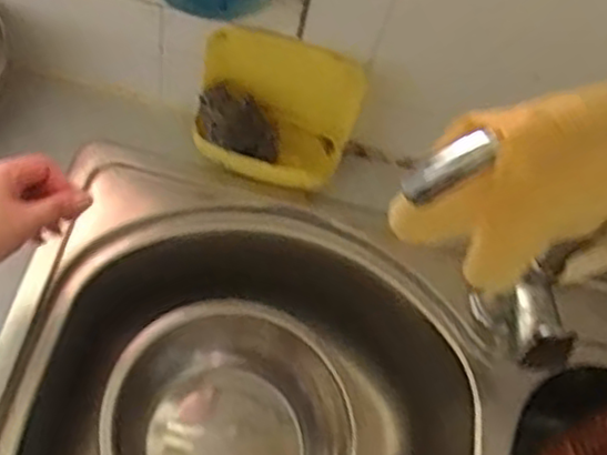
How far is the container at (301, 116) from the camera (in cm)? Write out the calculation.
Edges: (201, 76), (360, 116)
Physical size ≈ 15.8 cm
Apparent size = √((360 - 201)² + (116 - 76)²) = 164 px
Focal length ≈ 750 px
Distance = focal length · physical size / apparent size = 750 · 15.8 / 164 = 72.3 cm
